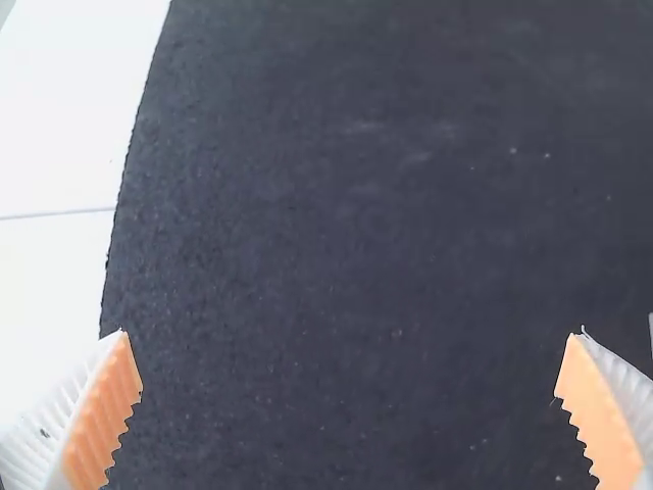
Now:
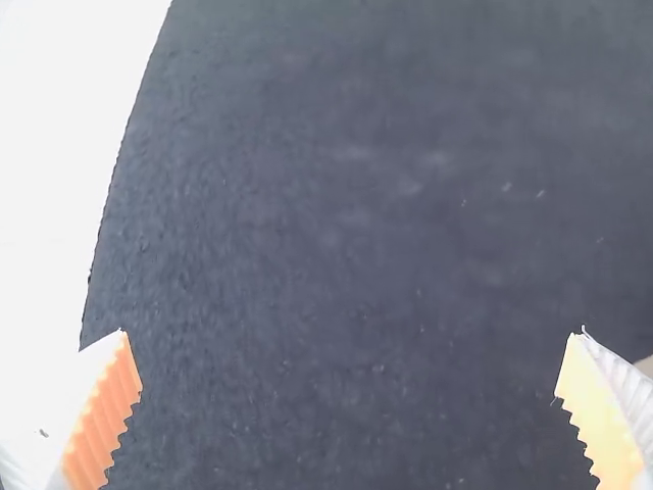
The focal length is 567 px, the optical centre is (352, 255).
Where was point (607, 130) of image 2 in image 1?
[606, 95]
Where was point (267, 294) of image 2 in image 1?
[284, 268]
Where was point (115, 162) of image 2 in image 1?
[127, 150]
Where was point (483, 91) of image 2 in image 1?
[483, 63]
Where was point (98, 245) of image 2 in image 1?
[114, 230]
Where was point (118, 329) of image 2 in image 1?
[138, 311]
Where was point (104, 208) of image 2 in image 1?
[119, 194]
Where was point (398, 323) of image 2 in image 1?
[413, 288]
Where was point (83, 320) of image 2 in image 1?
[102, 304]
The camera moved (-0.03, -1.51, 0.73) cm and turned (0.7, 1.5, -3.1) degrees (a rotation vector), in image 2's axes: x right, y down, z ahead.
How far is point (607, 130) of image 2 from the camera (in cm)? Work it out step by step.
In image 1: (606, 95)
Lens distortion: too large to triangulate
Estimated depth ≈ 41.4 cm
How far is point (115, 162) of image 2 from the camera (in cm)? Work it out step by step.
In image 1: (127, 150)
Lens distortion: too large to triangulate
Estimated depth ≈ 39.2 cm
